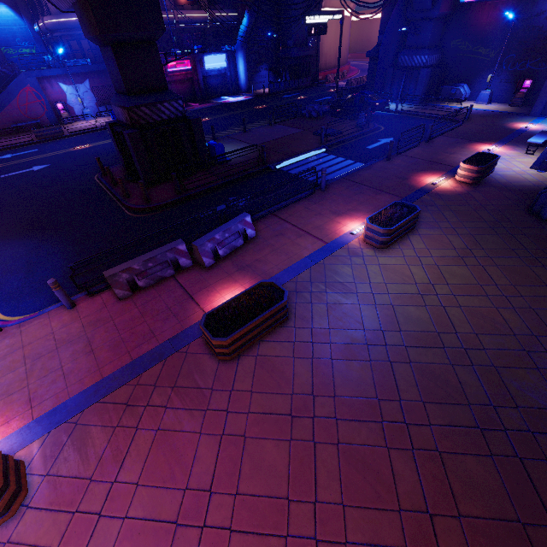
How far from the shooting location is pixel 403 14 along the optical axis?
82.1 feet

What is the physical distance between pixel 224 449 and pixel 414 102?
107 feet

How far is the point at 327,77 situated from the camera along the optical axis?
1645 inches

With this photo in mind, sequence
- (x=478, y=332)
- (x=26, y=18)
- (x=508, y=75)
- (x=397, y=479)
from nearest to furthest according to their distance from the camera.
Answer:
(x=397, y=479) → (x=478, y=332) → (x=508, y=75) → (x=26, y=18)

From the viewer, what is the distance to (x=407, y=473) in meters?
4.69

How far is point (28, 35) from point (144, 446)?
57292mm

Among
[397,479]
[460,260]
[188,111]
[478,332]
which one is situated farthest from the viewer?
[188,111]

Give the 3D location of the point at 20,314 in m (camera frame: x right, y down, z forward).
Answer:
(-7.81, 1.25, 8.43)

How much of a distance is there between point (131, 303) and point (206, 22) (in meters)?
47.0

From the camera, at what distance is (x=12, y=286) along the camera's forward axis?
372 inches

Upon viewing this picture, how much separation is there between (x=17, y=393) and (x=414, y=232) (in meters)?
12.5

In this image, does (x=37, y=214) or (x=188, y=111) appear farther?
(x=188, y=111)

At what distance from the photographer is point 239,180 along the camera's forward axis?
1531 cm

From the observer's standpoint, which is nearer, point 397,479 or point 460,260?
point 397,479

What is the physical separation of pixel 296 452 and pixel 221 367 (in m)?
2.40

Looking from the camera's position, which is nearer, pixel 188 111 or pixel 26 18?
pixel 188 111

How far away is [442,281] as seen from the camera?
26.7 ft

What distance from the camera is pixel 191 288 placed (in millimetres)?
8555

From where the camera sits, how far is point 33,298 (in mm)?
8922

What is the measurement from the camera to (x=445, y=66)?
86.0 ft

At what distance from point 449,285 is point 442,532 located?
19.2ft

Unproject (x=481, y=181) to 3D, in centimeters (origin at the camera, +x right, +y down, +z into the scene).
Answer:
(989, -436, 1299)

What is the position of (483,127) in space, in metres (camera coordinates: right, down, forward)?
(14.92, -10.36, 19.45)
